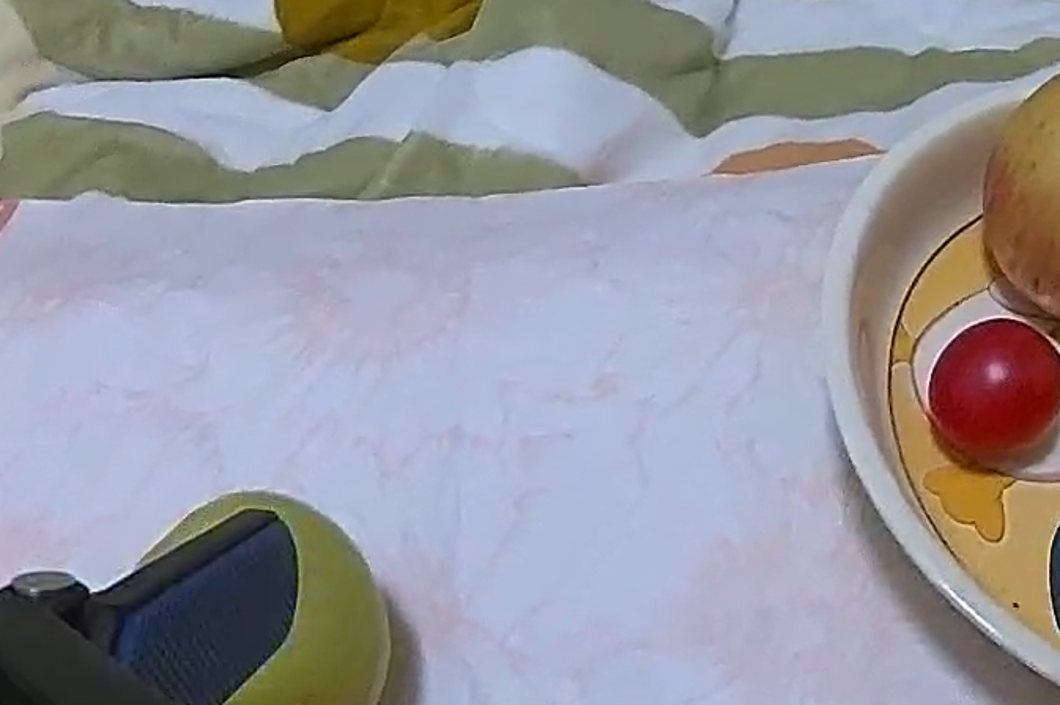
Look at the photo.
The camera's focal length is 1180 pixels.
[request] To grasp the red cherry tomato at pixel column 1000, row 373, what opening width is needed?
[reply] Close to 33mm.
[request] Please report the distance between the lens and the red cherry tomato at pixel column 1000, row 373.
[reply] Estimated at 263mm.
